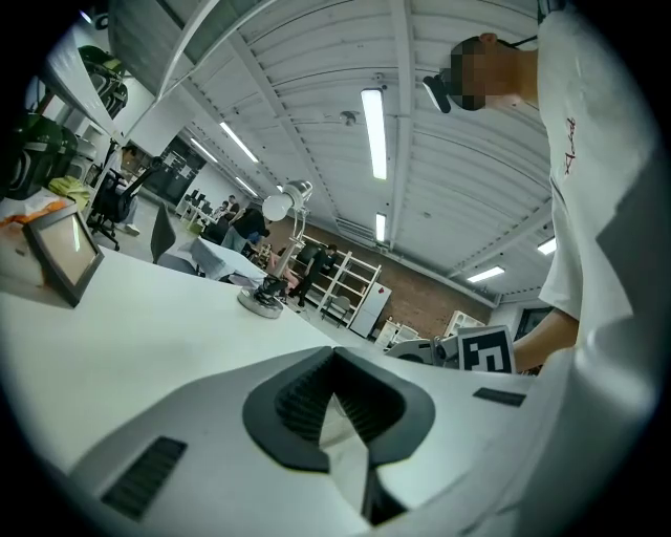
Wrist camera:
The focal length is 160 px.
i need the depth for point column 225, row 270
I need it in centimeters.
I'd estimate 109.0 cm.
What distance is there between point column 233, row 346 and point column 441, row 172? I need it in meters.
I get 2.619 m.
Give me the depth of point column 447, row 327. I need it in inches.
Approximately 147.6 in.
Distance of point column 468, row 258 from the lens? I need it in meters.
Estimated at 3.047 m.
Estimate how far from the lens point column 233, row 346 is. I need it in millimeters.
244 mm.
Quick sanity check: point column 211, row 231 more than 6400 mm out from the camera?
no
